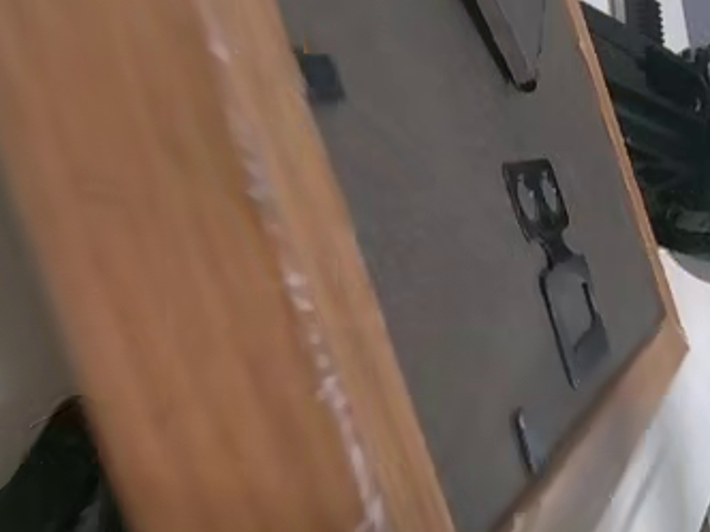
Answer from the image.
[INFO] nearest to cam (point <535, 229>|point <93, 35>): point <93, 35>
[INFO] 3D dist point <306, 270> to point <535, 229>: 7 cm
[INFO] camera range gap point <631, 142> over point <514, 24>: 6 cm
